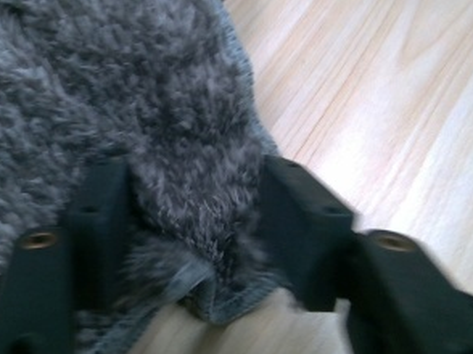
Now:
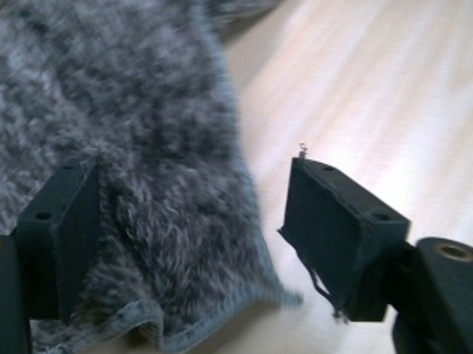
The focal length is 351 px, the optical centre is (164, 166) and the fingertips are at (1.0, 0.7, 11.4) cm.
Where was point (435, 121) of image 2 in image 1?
[380, 100]
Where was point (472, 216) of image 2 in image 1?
[414, 202]
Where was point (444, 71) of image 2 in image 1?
[392, 45]
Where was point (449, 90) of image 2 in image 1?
[397, 66]
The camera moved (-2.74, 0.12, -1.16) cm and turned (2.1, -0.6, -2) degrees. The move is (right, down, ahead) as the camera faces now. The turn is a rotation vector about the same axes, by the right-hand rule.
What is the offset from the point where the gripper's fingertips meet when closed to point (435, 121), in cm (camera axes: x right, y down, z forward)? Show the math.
Same point in image 1: (380, 100)
Lens distortion: small
Corrected for the turn = (380, 100) rotated by (-2.1, 0.6, 2) degrees = (386, 120)
Disparity in x = 386 - 435 = -49 px
Pixels from centre = 386 - 164 = 222 px
Depth = (focal length * move right - pixels from centre * move ahead) / disparity = (351 * (-2.74) - 222 * (-1.16)) / (-49) = (-961.74 - (-257.52)) / (-49) = -704.22 / (-49) = 14.4 cm
Right of the camera ≈ 11.3 cm
Down from the camera ≈ -1.9 cm
From the fingertips = (right, down, depth) - fingertips = (11.3, -1.9, 14.4) - (1.0, 0.7, 11.4) = (10.3, -2.6, 3.0) cm
Would the fingertips close on that exact spot? no
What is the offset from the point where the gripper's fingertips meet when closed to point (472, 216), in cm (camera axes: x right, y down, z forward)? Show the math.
Same point in image 1: (414, 202)
Lens distortion: small
Corrected for the turn = (414, 202) rotated by (-2.1, 0.6, 2) degrees = (419, 224)
Disparity in x = 419 - 472 = -53 px
Pixels from centre = 419 - 164 = 255 px
Depth = (focal length * move right - pixels from centre * move ahead) / disparity = (351 * (-2.74) - 255 * (-1.16)) / (-53) = (-961.74 - (-295.8)) / (-53) = -665.94 / (-53) = 12.6 cm
Right of the camera = (x - centre x) * depth / focal length = (472 - 164) * 12.6 / 351 = 11.1 cm
Down from the camera = (y - centre y) * depth / focal length = (216 - 166) * 12.6 / 351 = 1.8 cm
From the fingertips = (right, down, depth) - fingertips = (11.1, 1.8, 12.6) - (1.0, 0.7, 11.4) = (10.1, 1.1, 1.2) cm
Would the fingertips close on that exact spot? no
